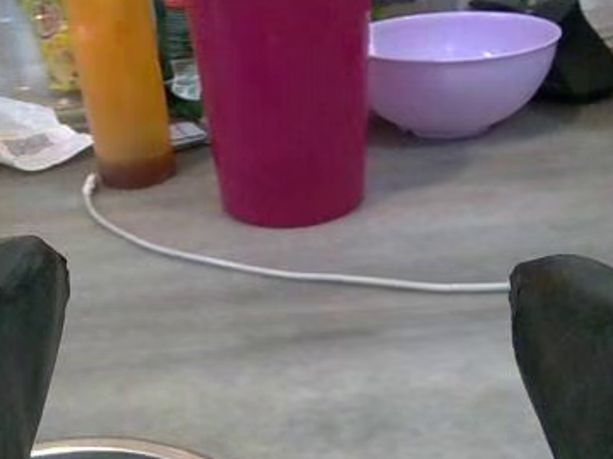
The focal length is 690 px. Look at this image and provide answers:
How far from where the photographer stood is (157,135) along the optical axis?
0.43 m

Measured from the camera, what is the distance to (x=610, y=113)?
0.49 meters

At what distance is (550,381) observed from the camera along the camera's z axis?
0.09m

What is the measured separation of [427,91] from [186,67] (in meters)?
0.18

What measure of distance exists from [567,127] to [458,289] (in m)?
0.22

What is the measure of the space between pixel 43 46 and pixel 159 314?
371 mm

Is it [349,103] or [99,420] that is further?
[349,103]

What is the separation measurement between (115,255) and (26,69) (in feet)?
1.12

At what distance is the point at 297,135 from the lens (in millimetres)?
353

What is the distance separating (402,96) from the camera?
1.449 ft

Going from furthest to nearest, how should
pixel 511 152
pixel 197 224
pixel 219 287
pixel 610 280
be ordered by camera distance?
pixel 511 152
pixel 197 224
pixel 219 287
pixel 610 280

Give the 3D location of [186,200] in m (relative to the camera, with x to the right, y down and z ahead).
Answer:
(-0.073, -0.018, 0.413)

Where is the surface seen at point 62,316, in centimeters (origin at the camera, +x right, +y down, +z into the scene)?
(-3.6, 1.3, 9.8)

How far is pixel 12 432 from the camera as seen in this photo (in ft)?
0.25

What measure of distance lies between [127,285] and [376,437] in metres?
0.15

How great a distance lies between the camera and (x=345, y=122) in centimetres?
36.1

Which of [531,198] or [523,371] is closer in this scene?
[523,371]

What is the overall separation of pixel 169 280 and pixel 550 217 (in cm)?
19.7

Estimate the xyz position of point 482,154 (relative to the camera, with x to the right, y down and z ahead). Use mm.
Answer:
(109, -47, 447)

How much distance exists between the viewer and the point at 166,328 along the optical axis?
299 mm

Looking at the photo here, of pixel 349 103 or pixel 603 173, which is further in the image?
pixel 603 173

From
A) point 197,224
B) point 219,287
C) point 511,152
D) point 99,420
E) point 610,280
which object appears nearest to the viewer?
point 610,280

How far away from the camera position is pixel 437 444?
9.06 inches
